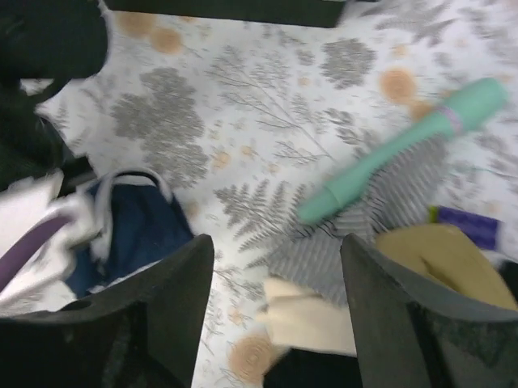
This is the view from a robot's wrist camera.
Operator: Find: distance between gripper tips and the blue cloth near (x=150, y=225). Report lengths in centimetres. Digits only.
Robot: 21.2
